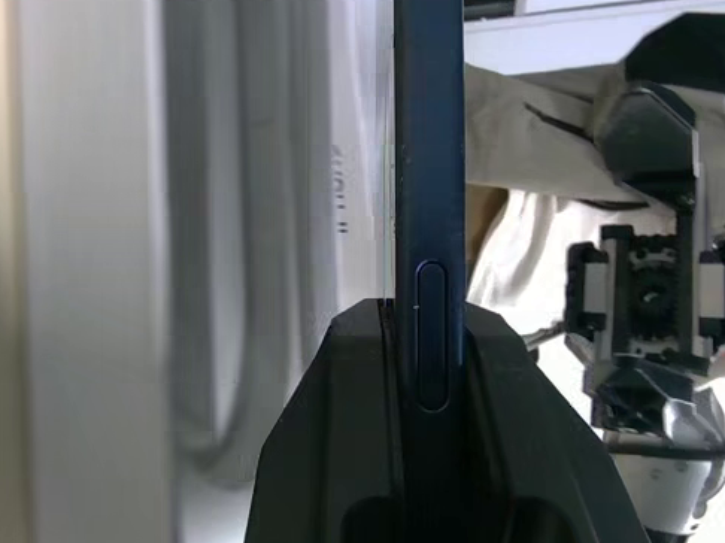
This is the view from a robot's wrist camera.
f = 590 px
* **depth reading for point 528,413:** 0.066 m
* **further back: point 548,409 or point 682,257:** point 682,257
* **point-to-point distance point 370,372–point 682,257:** 0.185 m
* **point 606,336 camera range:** 0.221 m
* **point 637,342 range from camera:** 0.218 m
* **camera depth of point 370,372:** 0.071 m
